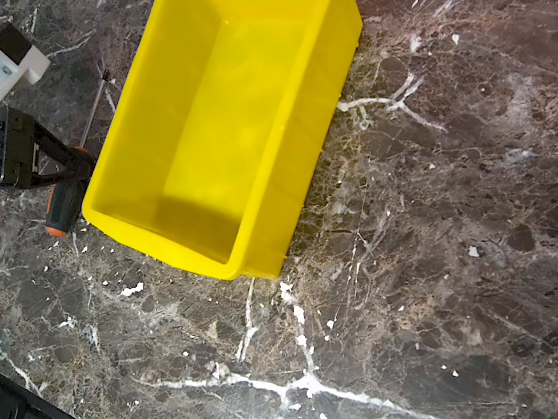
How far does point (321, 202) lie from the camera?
1.067 feet

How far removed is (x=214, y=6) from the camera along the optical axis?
0.411 meters

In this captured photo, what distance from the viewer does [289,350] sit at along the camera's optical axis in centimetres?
30.1

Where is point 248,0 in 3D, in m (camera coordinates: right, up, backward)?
(-0.027, 0.176, -0.387)

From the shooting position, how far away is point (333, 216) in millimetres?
316

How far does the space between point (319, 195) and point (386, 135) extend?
0.229 ft

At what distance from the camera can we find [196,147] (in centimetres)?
40.2

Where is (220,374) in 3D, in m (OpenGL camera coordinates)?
(-0.051, -0.136, -0.324)

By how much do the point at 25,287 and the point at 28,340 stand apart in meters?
0.063

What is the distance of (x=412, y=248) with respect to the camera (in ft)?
0.914

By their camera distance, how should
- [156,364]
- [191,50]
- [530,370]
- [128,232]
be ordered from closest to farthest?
[530,370] → [128,232] → [156,364] → [191,50]

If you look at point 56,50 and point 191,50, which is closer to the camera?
point 191,50

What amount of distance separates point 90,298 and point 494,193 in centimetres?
40.6

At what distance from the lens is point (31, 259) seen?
49.5 cm

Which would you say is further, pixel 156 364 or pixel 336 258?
pixel 156 364

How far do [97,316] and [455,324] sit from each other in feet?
1.178

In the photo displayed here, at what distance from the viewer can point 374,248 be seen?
0.958ft

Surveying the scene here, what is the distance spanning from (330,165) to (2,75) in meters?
0.331

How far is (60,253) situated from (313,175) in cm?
32.8

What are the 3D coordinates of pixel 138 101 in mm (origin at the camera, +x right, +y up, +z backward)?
(-124, 87, -367)

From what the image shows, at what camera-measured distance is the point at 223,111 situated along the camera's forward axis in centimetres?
39.9

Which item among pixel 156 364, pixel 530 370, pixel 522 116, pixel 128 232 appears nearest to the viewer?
pixel 530 370

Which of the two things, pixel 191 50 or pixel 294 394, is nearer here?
pixel 294 394
